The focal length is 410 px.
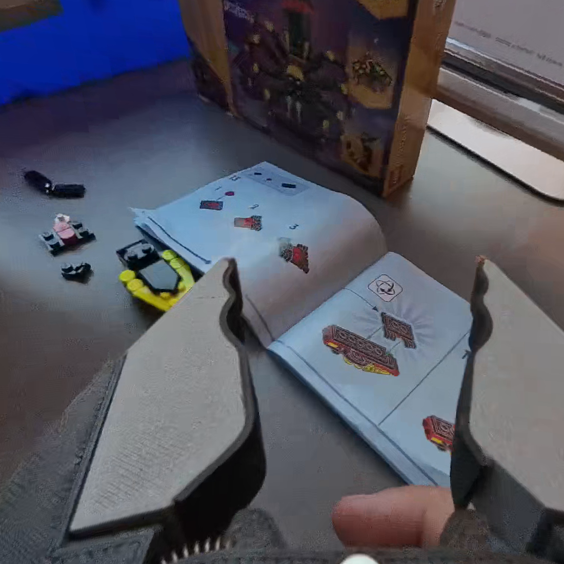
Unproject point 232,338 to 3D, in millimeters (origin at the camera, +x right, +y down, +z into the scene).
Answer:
(-10, 13, 100)

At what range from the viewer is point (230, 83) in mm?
340

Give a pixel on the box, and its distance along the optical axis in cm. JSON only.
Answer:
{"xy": [319, 29], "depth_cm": 25.0}

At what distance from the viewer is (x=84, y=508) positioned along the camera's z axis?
6.7 centimetres

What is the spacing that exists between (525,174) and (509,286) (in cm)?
25.5

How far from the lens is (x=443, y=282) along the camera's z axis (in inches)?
9.50

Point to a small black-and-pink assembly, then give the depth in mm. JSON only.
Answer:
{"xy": [66, 233], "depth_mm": 268}

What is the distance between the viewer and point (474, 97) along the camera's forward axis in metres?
0.25

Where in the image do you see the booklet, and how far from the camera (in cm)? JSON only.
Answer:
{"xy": [345, 297], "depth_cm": 23.1}

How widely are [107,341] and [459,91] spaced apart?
9.91 inches

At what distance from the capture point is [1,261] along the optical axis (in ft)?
0.86

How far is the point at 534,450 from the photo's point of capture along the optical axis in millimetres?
62

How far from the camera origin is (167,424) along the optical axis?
79mm

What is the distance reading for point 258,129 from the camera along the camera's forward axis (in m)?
0.35

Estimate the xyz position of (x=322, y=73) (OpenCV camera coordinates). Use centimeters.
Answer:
(2.9, -13.2, 26.6)

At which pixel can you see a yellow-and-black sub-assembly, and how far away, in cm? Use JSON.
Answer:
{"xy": [157, 276], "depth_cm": 23.1}
